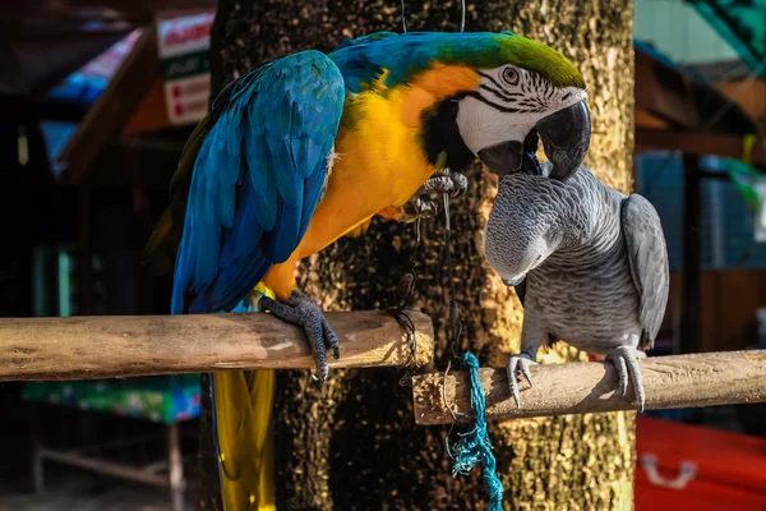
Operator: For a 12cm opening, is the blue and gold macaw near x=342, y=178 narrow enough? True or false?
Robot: false
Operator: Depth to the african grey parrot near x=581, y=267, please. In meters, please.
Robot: approx. 1.204m
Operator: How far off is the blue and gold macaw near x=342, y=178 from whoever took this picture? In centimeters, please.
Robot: approx. 111.8cm
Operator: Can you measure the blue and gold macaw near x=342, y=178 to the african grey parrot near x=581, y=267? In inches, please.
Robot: approx. 11.5in
